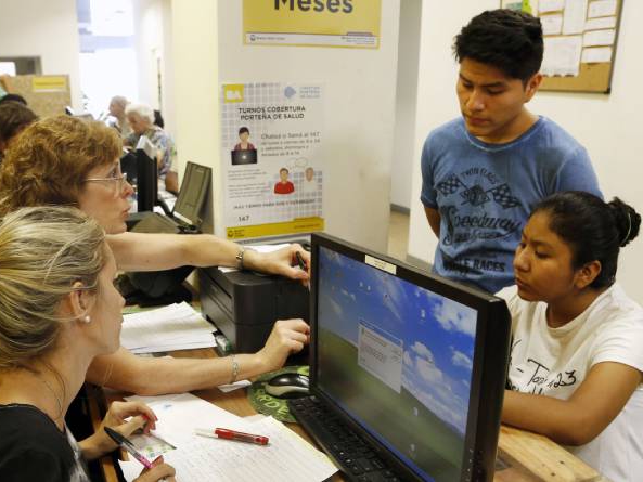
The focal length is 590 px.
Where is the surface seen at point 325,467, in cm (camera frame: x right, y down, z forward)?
(1, 40, 104)

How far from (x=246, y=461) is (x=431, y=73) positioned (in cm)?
355

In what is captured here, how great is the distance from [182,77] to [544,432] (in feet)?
5.24

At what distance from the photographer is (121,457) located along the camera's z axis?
3.63 feet

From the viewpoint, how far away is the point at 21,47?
9197 mm

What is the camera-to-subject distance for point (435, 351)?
34.1 inches

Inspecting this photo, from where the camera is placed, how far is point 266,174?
1850 millimetres

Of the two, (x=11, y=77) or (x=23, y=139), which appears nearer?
(x=23, y=139)

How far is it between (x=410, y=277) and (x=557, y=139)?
0.86 m

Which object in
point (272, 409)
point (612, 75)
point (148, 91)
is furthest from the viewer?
point (148, 91)

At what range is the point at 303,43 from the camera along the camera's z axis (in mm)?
1819

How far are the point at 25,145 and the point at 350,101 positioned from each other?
1.01 metres

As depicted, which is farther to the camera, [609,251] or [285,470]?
[609,251]

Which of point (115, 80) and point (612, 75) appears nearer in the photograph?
point (612, 75)

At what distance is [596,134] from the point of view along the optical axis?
10.0 feet

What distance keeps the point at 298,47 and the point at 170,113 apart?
8.34 meters

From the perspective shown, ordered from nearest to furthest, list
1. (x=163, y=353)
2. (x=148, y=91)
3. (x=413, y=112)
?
(x=163, y=353) < (x=413, y=112) < (x=148, y=91)

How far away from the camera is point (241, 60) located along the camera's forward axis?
173 centimetres

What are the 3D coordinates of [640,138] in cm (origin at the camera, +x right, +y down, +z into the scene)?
(150, -48, 283)

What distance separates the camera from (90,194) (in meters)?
1.43

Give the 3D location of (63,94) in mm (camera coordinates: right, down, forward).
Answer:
(-3205, -1818, 7160)

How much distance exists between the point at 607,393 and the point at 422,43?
3495 millimetres

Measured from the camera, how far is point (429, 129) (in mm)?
4178
